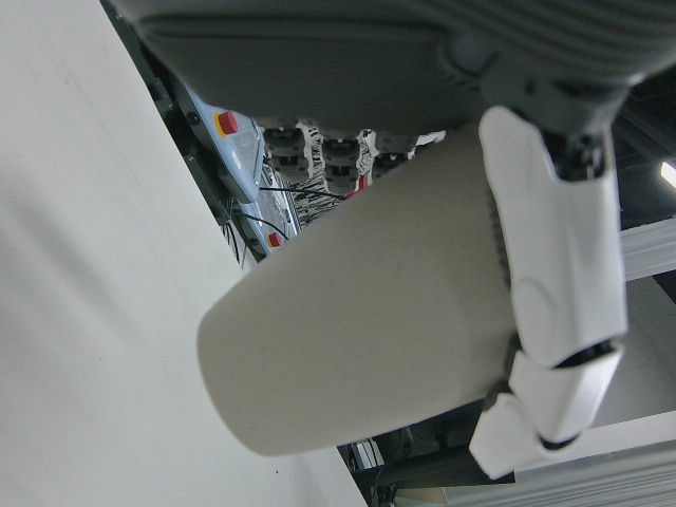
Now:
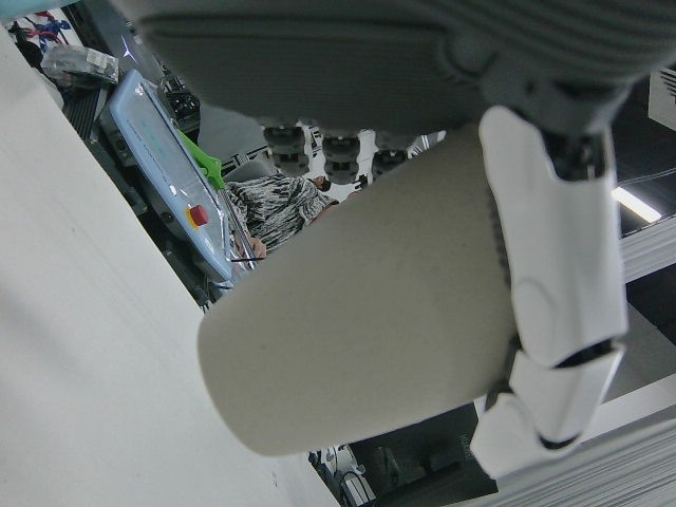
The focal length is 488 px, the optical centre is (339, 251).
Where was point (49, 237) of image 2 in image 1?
[31, 75]
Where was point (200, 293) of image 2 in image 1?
[221, 210]
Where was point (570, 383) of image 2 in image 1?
moved
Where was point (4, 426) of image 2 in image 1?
out of view
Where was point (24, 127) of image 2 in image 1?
out of view
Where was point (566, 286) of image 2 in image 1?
moved
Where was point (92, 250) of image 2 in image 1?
[88, 112]
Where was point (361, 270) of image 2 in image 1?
moved
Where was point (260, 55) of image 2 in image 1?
on the gripper
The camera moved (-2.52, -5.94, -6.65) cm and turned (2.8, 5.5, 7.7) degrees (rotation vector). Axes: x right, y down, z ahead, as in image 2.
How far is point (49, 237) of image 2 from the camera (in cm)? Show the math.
Match in image 1: (31, 75)
Lens distortion: small
With the camera's turn undone = (31, 75) rotated by (-2.8, -5.5, -7.7) degrees = (-55, 138)
Shift in x = -55 - 49 = -104 px
Pixels from centre = -55 - 339 = -394 px
Depth = (focal length * move right - pixels from centre * move ahead) / shift = (488 * (-2.52) - (-394) * (-6.65)) / (-104) = (-1229.76 - 2620.1) / (-104) = -3849.86 / (-104) = 37.0 cm
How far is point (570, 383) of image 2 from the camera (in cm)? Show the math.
Match in image 1: it moved, so can't triangulate
Depth by eye ~ 8.4 cm
